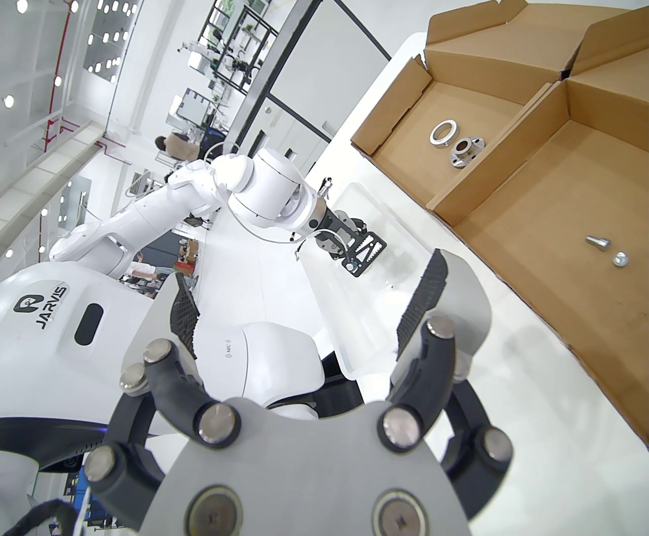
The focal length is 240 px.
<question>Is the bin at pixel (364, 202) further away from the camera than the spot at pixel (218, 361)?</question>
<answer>yes</answer>
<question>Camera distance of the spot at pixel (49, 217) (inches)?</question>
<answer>Somewhere near 190.2 inches.</answer>
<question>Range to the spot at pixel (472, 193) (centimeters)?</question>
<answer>Close to 33.5 centimeters.</answer>
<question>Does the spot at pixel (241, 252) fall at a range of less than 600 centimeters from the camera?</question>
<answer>yes</answer>
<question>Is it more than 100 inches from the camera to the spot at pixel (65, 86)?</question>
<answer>yes</answer>
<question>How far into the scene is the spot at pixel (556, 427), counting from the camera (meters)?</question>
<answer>Maybe 0.218 meters.</answer>
